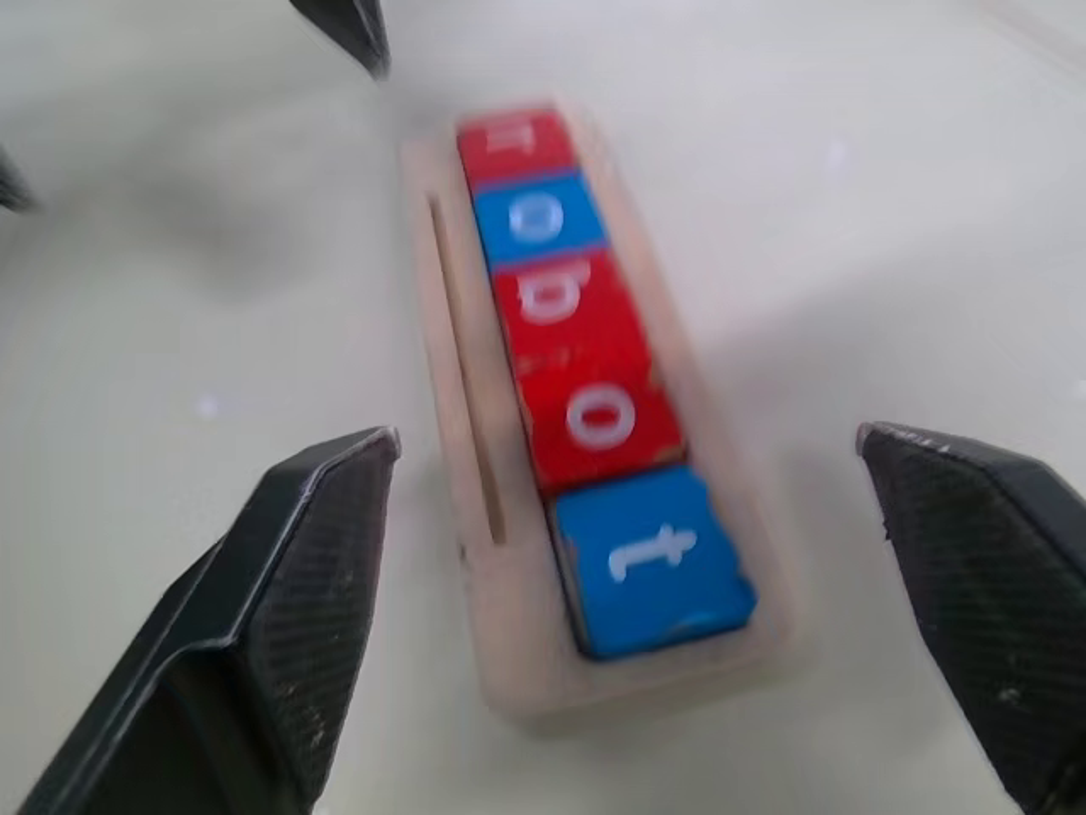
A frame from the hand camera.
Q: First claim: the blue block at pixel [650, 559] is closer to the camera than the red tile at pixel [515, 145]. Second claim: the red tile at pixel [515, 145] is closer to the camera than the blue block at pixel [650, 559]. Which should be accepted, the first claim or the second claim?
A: the first claim
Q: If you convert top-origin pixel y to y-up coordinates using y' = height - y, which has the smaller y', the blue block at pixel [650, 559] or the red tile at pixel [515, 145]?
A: the blue block
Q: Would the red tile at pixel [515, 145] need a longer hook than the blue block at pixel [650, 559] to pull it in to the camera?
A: yes
